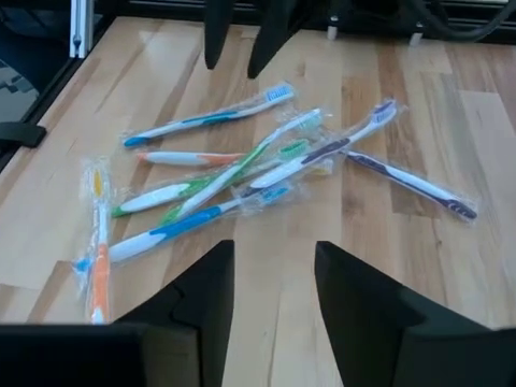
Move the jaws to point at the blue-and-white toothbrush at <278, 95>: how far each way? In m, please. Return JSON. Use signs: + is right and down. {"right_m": 0.029, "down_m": -0.024}
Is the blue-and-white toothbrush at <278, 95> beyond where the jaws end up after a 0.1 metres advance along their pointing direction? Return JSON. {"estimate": true}
